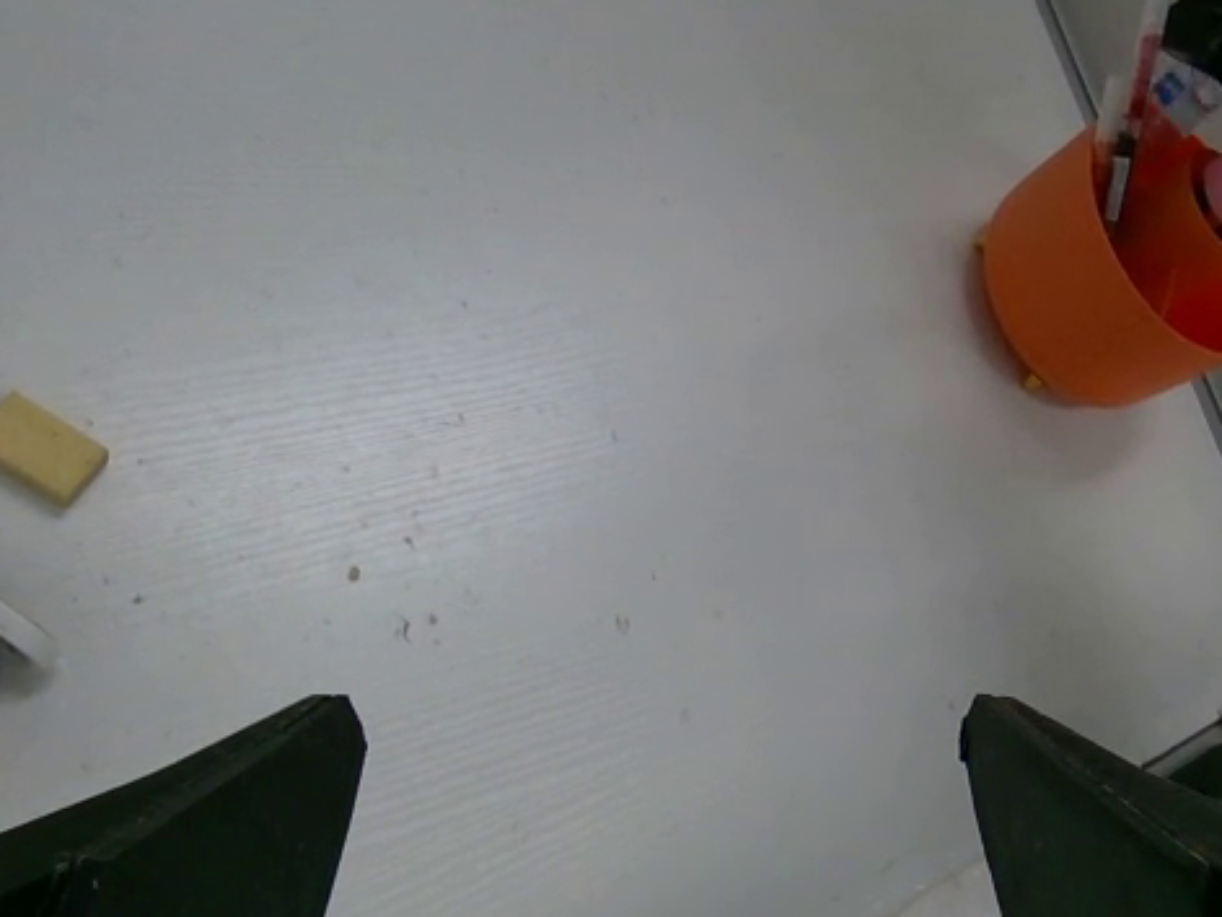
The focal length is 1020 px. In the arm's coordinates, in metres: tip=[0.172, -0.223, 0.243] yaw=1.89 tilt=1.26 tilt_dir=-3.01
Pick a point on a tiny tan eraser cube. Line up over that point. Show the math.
Tiny tan eraser cube: pixel (24, 436)
Spot straight below the gripper: (352, 843)
Gap right in the picture ≈ -0.114 m
Gap up in the picture ≈ 0.119 m
Picture right, in the arm's axes = (cos(yaw), sin(yaw)) = (cos(1.89), sin(1.89)) = (-0.314, 0.949)
Picture up, in the arm's axes = (-sin(yaw), cos(yaw)) = (-0.949, -0.314)
Move = gap right * picture right + gap up * picture up = -0.114 * (-0.314, 0.949) + 0.119 * (-0.949, -0.314) = (-0.077, -0.146) m
Goal = tip + move = (0.172, -0.223) + (-0.077, -0.146) = (0.095, -0.369) m
Length of the move = sqrt((-0.077)^2 + (-0.146)^2) = 0.165 m
Lined up already (within 0.02 m)? 0.165 >= 0.02, so no
